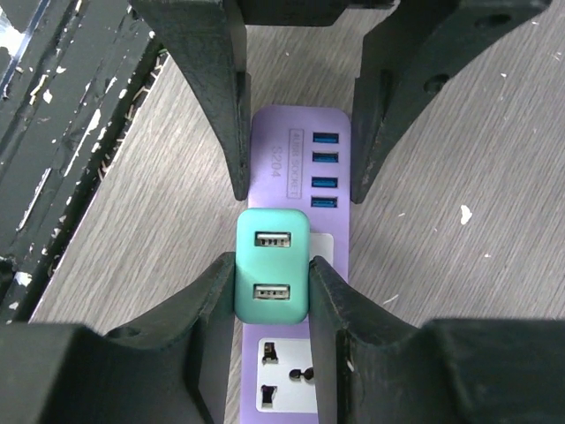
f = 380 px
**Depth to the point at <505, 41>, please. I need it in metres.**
0.217 metres

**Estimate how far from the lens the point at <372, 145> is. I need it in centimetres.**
15.3 centimetres

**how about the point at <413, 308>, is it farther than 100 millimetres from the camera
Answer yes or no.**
yes

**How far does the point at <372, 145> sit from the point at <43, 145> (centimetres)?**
17.7 centimetres

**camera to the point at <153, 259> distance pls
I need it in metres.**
0.212 metres

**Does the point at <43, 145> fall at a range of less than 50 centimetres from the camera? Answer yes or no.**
yes

